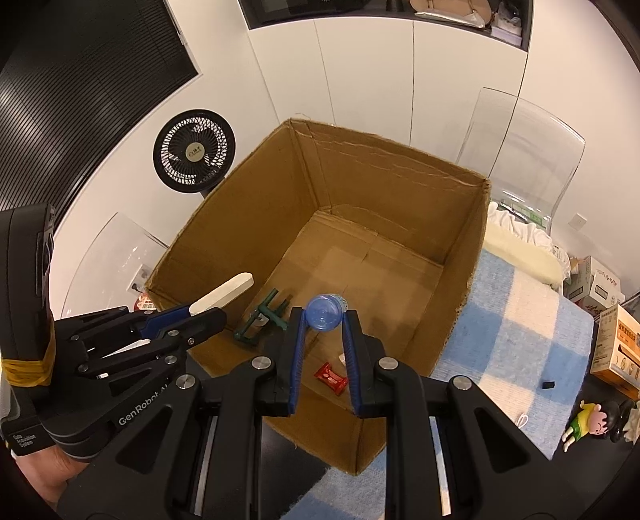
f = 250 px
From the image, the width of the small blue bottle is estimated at 2 centimeters.
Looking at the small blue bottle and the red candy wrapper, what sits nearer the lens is the small blue bottle.
